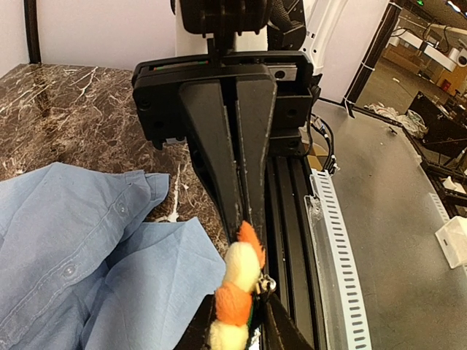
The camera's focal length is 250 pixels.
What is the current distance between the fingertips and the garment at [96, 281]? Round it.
19 cm
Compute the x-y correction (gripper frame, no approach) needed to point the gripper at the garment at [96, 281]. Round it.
14 cm to the left / 10 cm down
